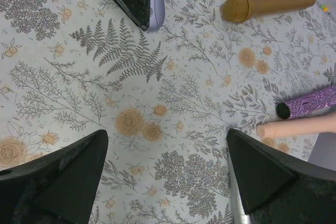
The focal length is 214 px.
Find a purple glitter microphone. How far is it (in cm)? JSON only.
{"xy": [322, 100], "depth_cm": 43.7}
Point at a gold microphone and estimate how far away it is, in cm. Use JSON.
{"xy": [264, 6], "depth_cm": 40.4}
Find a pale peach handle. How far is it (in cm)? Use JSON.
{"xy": [307, 126], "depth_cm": 42.4}
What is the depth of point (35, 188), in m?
0.07
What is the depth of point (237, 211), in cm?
37.3
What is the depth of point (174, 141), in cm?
36.9
